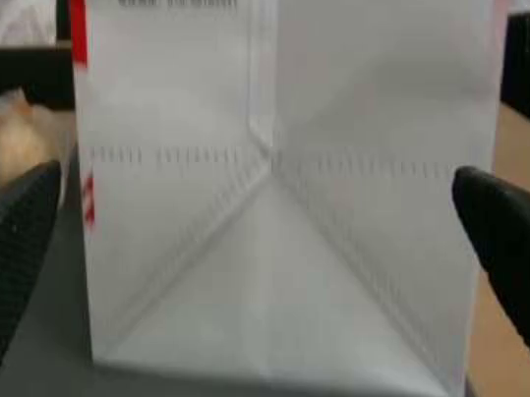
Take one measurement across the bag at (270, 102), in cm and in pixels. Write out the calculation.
Actual size: about 18.8 cm
Endpoints: (77, 102), (497, 102)
Size in the image = 497 - 77 = 420 px
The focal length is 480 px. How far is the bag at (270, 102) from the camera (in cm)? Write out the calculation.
Depth = focal length * actual size / size in the image = 480 * 18.8 / 420 = 21.5 cm
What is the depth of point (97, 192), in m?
0.24
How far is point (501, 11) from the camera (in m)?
0.19
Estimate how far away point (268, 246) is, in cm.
23.4
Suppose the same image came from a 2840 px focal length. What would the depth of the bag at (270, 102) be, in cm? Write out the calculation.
Depth = focal length * actual size / size in the image = 2840 * 18.8 / 420 = 127.1 cm
